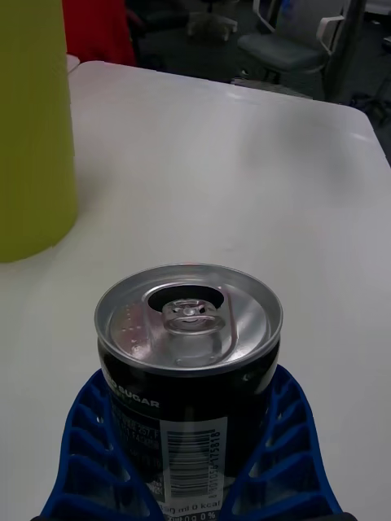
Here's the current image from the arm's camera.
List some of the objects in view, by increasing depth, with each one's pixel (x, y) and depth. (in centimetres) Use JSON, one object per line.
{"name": "yellow-green cylinder", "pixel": [38, 195], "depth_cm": 28.8}
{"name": "red cloth", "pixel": [95, 29], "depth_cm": 67.0}
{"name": "gray office chair", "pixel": [303, 37], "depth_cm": 217.0}
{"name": "gray office chair", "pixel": [211, 22], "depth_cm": 322.5}

